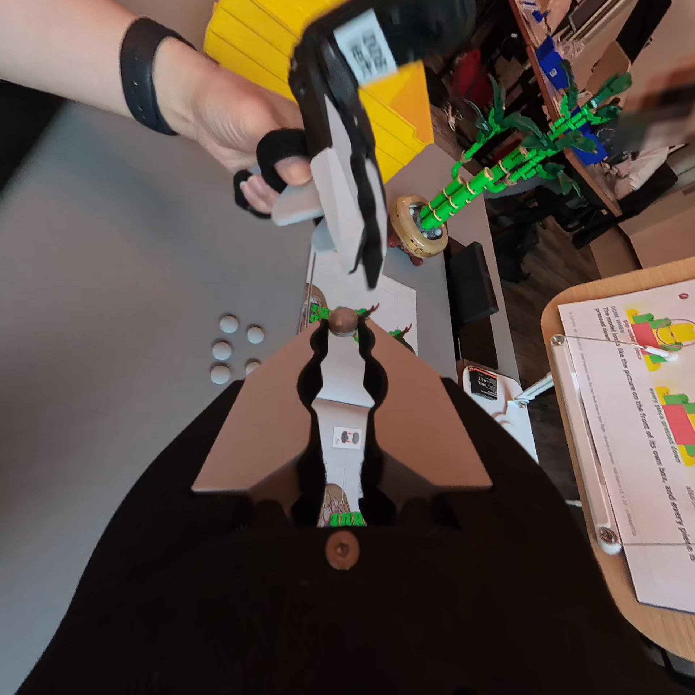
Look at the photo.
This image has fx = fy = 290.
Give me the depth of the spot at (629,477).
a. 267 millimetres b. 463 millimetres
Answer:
a. 267 millimetres
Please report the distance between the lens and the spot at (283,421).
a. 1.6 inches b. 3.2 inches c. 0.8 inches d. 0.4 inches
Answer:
b. 3.2 inches
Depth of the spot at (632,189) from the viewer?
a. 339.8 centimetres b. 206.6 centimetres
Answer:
b. 206.6 centimetres
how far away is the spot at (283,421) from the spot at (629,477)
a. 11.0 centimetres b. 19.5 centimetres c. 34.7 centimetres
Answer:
c. 34.7 centimetres
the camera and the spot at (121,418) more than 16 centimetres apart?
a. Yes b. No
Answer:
a. Yes
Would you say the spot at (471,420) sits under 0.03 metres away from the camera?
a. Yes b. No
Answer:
b. No
